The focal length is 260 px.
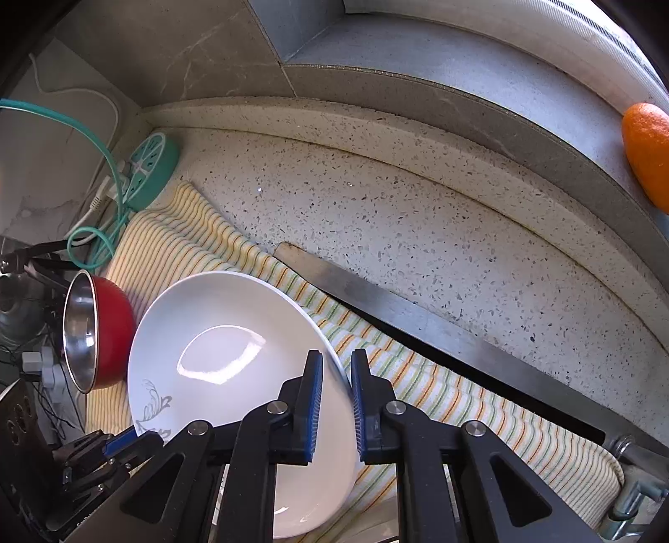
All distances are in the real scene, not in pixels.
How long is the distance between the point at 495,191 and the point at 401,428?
0.542ft

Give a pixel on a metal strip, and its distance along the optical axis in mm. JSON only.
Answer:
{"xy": [418, 318], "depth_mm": 166}

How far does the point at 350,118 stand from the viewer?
0.165m

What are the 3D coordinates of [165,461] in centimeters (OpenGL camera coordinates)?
(-4.6, -5.0, -4.4)

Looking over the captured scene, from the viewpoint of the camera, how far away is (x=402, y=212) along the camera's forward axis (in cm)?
18.9

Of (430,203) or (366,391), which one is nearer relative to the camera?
(366,391)

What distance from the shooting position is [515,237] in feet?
0.537

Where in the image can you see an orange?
(647, 149)

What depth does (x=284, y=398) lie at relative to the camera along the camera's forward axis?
0.263 ft

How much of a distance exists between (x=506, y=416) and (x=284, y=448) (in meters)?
0.139

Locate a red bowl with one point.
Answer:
(100, 330)

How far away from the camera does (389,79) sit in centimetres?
12.7

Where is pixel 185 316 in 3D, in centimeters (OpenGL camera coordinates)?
(-10.3, -3.0, -15.7)

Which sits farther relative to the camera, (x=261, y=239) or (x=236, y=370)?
(x=261, y=239)

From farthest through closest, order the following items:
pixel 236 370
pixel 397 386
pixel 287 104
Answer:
pixel 287 104 > pixel 236 370 > pixel 397 386

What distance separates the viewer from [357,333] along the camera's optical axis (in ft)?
0.551

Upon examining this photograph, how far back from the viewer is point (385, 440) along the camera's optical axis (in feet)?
0.202

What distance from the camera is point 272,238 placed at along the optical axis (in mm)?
209

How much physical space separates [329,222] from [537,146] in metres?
0.161

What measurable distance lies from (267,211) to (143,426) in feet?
0.693

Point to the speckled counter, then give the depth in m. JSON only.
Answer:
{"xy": [418, 217], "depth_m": 0.185}
